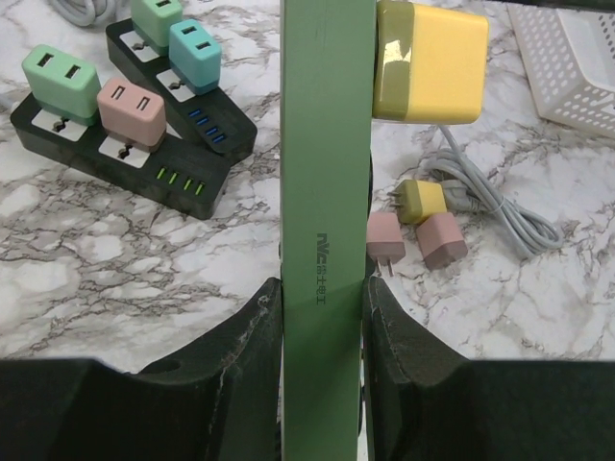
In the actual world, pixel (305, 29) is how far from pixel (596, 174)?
60.6 cm
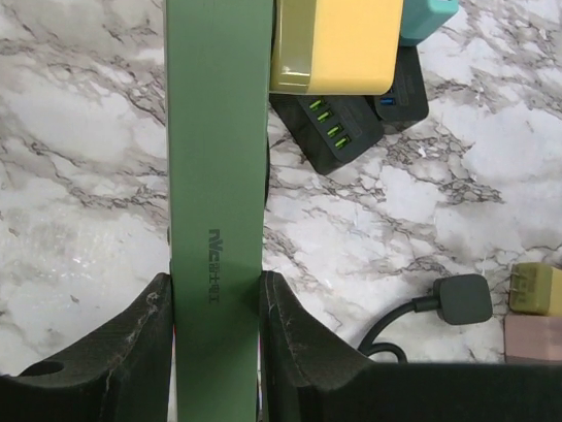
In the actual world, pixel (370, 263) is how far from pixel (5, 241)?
25.1 cm
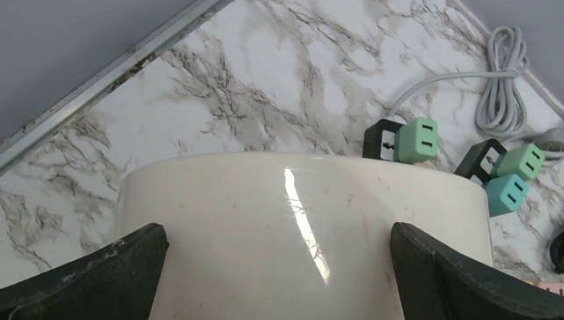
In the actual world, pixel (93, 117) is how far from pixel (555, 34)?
58.3 cm
